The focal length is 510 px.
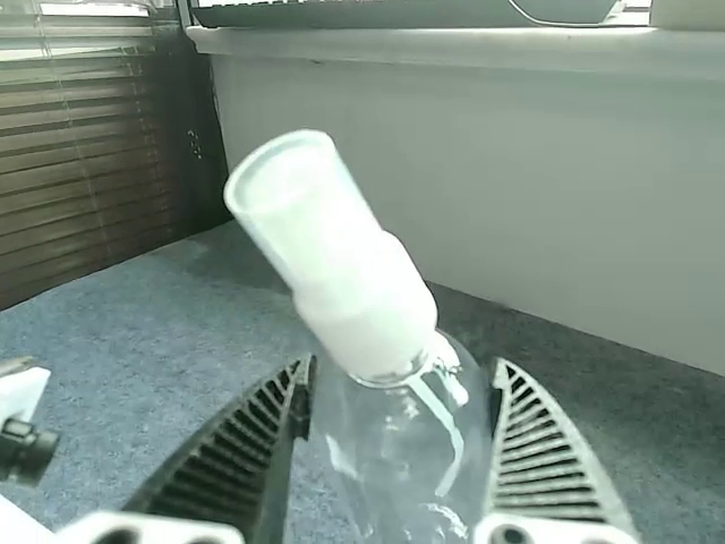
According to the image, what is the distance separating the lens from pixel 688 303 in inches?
16.91

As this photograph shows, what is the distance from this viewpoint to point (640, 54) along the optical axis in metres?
0.354

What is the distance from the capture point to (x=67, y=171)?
24.59 inches

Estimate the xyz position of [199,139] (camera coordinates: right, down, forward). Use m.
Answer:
(-0.251, -0.190, 0.733)

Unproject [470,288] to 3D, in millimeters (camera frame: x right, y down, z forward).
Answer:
(106, 17, 570)

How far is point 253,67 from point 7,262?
14.79 inches

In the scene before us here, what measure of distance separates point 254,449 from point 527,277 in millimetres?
460

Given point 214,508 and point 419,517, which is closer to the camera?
point 214,508

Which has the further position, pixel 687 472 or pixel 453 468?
pixel 687 472

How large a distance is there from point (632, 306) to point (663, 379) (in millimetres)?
67

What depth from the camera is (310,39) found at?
0.542 meters

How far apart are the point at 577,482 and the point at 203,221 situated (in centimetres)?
76.0

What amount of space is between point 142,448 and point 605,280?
1.368 feet

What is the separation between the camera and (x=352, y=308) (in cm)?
9.1

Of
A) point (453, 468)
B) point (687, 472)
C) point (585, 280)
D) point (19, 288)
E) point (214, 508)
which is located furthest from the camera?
point (19, 288)

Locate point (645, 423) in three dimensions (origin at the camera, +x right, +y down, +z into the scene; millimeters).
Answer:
(207, 116, 394)

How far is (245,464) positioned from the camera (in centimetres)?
9.1

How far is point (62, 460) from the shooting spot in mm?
388

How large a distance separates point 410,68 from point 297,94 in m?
0.173

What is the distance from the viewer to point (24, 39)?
551 mm

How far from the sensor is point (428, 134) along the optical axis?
0.526 meters

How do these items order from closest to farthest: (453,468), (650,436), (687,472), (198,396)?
1. (453,468)
2. (687,472)
3. (650,436)
4. (198,396)

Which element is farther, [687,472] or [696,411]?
[696,411]
